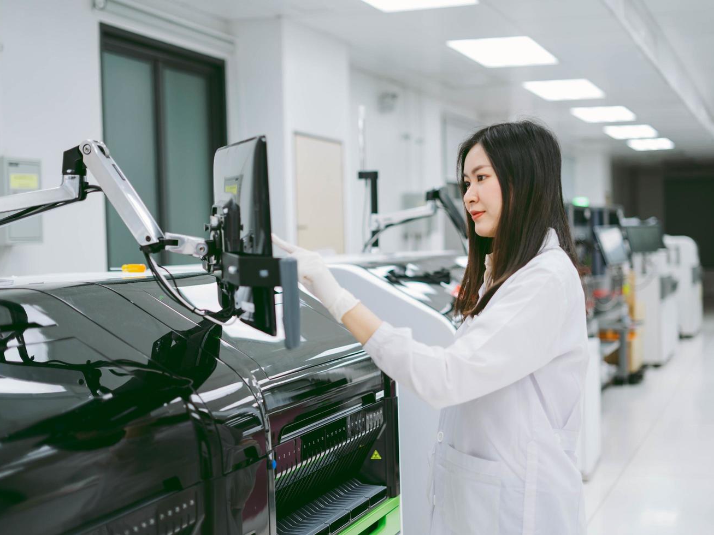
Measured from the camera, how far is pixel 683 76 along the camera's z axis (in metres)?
8.04

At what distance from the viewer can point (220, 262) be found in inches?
52.7

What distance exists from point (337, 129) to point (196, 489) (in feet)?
16.0

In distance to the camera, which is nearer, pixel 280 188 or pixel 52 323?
pixel 52 323

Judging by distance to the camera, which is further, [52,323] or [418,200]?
[418,200]

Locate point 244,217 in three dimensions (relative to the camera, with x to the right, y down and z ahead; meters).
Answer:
(-0.18, -0.08, 1.28)

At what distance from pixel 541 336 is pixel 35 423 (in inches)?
32.4

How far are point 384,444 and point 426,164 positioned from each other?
6328 millimetres

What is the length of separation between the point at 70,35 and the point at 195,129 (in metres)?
1.35

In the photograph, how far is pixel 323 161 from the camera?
18.9 ft

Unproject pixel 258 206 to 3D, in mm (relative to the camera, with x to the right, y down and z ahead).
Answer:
(-157, -98, 1245)

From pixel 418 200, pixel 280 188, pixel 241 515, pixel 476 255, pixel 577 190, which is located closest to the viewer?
pixel 241 515

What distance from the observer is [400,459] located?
2319 mm

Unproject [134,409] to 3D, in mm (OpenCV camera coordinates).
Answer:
(-331, 211, 1155)

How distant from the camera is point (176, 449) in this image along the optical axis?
118 cm

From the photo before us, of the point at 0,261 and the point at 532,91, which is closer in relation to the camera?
the point at 0,261

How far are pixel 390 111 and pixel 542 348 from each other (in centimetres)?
627

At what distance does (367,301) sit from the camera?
8.44 feet

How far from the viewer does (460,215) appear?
3.47 m

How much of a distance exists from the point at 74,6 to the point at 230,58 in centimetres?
150

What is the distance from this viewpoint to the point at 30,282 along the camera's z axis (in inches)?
58.9

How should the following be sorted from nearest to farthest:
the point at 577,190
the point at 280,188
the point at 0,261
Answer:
the point at 0,261 → the point at 280,188 → the point at 577,190

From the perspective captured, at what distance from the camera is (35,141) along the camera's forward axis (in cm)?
369
